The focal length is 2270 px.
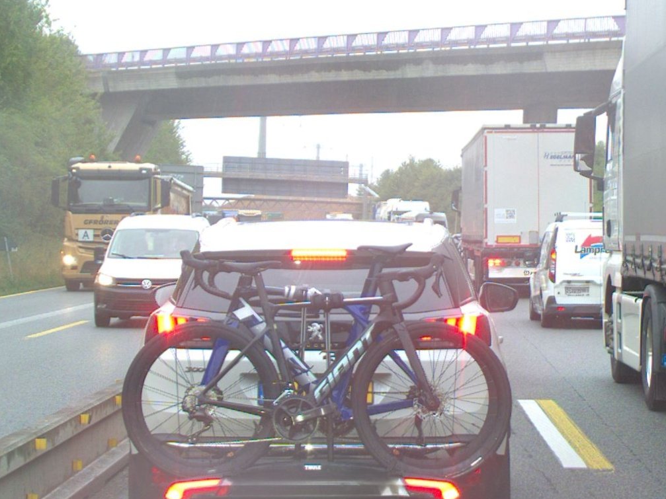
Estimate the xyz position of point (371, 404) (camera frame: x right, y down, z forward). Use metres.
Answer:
(0.16, 0.65, 9.50)

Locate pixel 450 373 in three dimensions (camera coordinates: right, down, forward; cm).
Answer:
(52, 55, 1011)

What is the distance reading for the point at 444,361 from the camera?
10093 mm

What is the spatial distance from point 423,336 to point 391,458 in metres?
0.54

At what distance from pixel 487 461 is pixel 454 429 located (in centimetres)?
20

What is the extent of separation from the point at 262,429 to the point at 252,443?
220 millimetres

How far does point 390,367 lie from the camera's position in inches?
375

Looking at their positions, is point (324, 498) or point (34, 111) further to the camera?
point (34, 111)

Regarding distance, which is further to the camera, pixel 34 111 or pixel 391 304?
pixel 34 111

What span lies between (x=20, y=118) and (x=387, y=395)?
210 ft

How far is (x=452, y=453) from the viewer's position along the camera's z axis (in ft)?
31.1

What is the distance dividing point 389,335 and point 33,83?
72.0 m

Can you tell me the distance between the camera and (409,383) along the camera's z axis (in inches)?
392

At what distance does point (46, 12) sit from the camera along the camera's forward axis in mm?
80334

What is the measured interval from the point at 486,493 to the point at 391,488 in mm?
498

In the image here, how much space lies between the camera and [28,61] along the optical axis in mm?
79601

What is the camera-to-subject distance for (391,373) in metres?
9.53

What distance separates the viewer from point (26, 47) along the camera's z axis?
264 ft

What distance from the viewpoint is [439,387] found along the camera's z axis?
9.53 m

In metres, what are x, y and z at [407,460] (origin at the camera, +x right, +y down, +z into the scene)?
(0.31, 0.89, 9.56)
